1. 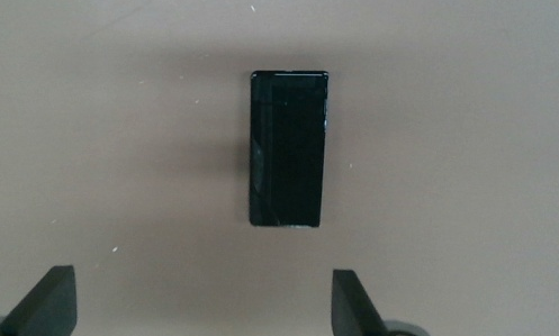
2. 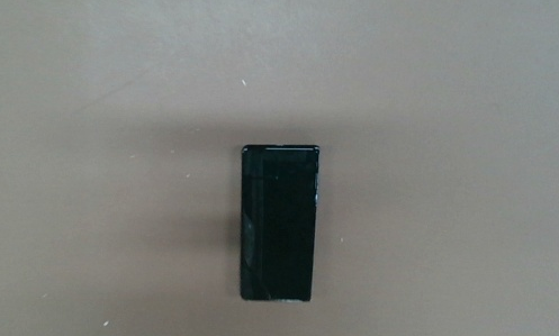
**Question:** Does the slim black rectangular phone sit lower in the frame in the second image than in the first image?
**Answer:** yes

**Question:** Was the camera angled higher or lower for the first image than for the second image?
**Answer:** lower

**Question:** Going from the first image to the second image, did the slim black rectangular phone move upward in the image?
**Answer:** no

